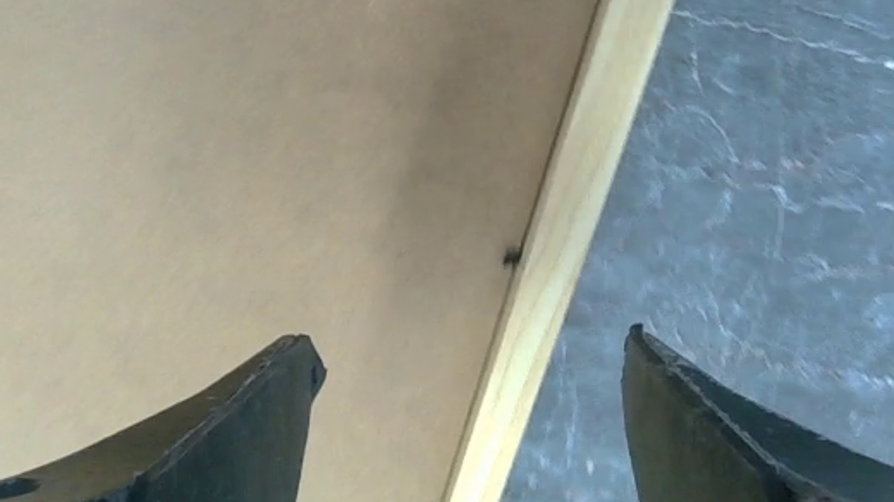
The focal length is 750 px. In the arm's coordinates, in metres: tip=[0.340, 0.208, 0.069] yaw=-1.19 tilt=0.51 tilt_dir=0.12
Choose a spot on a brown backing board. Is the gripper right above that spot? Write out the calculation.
Brown backing board: pixel (160, 83)
Spot straight below the gripper: (437, 247)
Gap right in the picture ≈ -0.065 m
Gap up in the picture ≈ 0.045 m
Picture right, in the arm's axes = (cos(yaw), sin(yaw)) = (cos(-1.19), sin(-1.19)) = (0.372, -0.928)
Picture up, in the arm's axes = (-sin(yaw), cos(yaw)) = (0.928, 0.372)
Move = gap right × picture right + gap up × picture up = -0.065 × (0.372, -0.928) + 0.045 × (0.928, 0.372) = (0.018, 0.077) m
New position = tip + move = (0.340, 0.208) + (0.018, 0.077) = (0.358, 0.285) m
Distance to move = √(0.018² + 0.077²) = 0.079 m
Lined up (within 0.02 m)? 0.079 ≥ 0.02, so no
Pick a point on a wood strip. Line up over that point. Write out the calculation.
Wood strip: pixel (636, 47)
Spot straight below the gripper: (437, 247)
Gap right in the picture ≈ 0.050 m
Gap up in the picture ≈ 0.052 m
Picture right, in the arm's axes = (cos(yaw), sin(yaw)) = (cos(-1.19), sin(-1.19)) = (0.372, -0.928)
Picture up, in the arm's axes = (-sin(yaw), cos(yaw)) = (0.928, 0.372)
Move = gap right × picture right + gap up × picture up = 0.050 × (0.372, -0.928) + 0.052 × (0.928, 0.372) = (0.067, -0.027) m
New position = tip + move = (0.340, 0.208) + (0.067, -0.027) = (0.407, 0.181) m
Distance to move = √(0.067² + (-0.027)²) = 0.072 m
Lined up before moving (within 0.02 m)? 0.072 ≥ 0.02, so no
